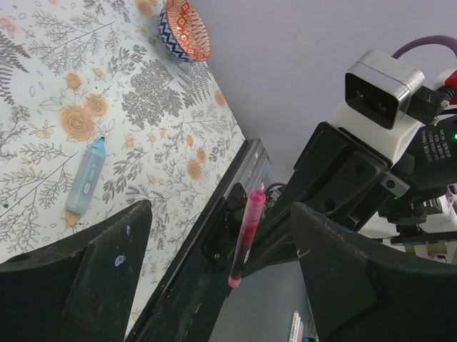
Question: Locate a light blue pen with one point. Write 'n/a' for anything that's not in the picture.
Answer: column 86, row 178

Question: Point to a patterned bowl. Write 'n/a' for anything that's not in the picture.
Answer: column 184, row 28

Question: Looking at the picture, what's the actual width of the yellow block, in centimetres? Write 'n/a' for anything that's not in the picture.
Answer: n/a

